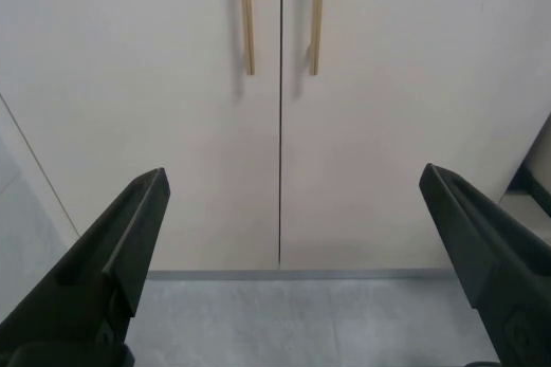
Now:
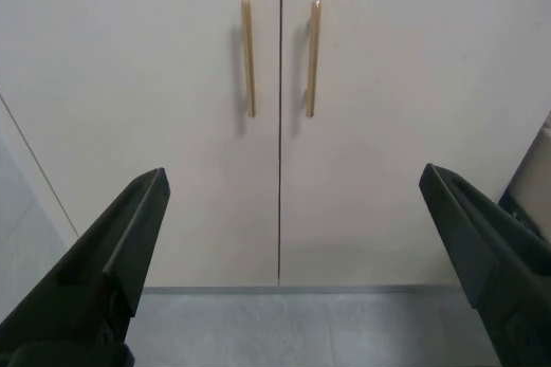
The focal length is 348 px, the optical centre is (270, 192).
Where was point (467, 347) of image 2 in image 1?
[478, 334]
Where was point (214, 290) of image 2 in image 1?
[211, 275]
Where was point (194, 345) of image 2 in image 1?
[190, 332]
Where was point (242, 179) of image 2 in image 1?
[240, 148]
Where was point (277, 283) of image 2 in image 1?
[278, 267]
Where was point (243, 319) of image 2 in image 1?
[242, 306]
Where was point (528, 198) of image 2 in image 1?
[545, 170]
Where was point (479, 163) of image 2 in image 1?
[495, 130]
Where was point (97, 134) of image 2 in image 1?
[84, 96]
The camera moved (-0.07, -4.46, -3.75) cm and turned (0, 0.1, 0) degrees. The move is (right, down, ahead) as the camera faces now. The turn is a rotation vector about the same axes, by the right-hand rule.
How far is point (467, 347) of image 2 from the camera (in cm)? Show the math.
In image 1: (478, 334)
Lens distortion: small
With the camera's turn undone = (478, 334) rotated by (0, -0.1, 0) degrees = (477, 334)
Disparity in y = 334 - 347 = -13 px
Pixels from centre = 334 - 192 = 142 px
Depth = (focal length · move down - pixels from centre · move ahead) / disparity = (348 · (-4.46) - 142 · (-3.75)) / (-13) = (-1552.08 - (-532.5)) / (-13) = -1019.58 / (-13) = 78.4 cm
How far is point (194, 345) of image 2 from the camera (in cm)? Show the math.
In image 1: (190, 332)
Lens distortion: small
With the camera's turn undone = (190, 332) rotated by (0, -0.1, 0) degrees = (189, 332)
Disparity in y = 332 - 345 = -13 px
Pixels from centre = 332 - 192 = 140 px
Depth = (focal length · move down - pixels from centre · move ahead) / disparity = (348 · (-4.46) - 140 · (-3.75)) / (-13) = (-1552.08 - (-525)) / (-13) = -1027.08 / (-13) = 79.0 cm
